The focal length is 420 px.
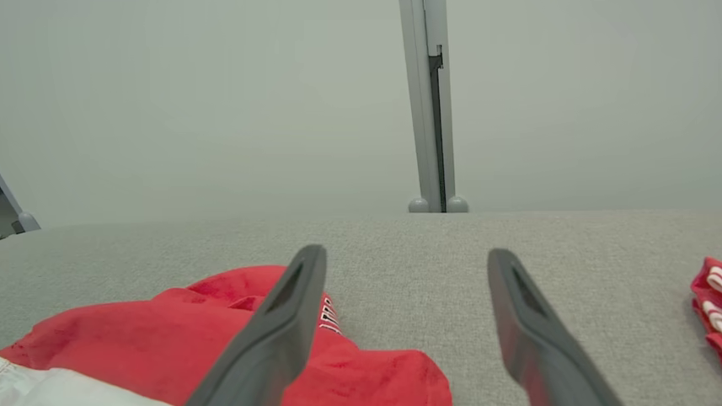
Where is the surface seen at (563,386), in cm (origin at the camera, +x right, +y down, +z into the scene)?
(3.4, 3.1, 6.3)

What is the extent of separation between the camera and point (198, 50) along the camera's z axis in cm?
74.4

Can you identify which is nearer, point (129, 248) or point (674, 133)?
point (129, 248)

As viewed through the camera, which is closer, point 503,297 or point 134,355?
point 503,297

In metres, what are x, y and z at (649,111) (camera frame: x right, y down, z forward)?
(0.428, -0.139, 0.571)

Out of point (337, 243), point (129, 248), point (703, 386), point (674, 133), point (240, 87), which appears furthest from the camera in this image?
point (240, 87)

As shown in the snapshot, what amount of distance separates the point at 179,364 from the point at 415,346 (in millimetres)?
140

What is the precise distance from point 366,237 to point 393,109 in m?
0.333

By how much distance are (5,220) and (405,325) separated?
1922 mm

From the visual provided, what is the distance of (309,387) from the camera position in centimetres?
20.3

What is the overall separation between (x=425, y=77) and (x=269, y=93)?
0.270m

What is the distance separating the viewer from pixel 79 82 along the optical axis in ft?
2.766

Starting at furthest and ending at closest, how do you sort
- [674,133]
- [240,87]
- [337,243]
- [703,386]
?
[240,87] → [674,133] → [337,243] → [703,386]

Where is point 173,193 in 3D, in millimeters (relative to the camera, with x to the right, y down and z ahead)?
(-388, -19, 907)

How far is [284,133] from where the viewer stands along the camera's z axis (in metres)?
0.767

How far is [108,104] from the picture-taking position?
0.849 metres

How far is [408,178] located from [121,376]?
565 mm

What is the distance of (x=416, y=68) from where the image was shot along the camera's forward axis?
65.4 cm

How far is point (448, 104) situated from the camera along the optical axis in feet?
2.176

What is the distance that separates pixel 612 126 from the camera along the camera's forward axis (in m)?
0.597

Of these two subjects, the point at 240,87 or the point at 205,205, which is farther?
the point at 205,205

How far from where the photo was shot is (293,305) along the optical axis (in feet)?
0.280

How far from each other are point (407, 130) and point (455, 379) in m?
0.518
